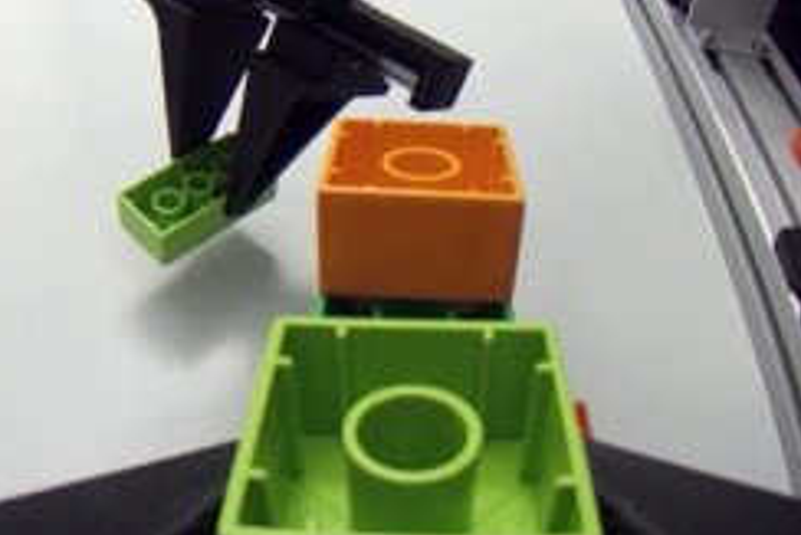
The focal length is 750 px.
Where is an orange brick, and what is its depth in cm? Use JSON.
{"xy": [418, 178], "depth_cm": 12.1}
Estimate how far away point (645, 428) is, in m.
0.28
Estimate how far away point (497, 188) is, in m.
0.12
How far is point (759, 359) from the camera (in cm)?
30.8
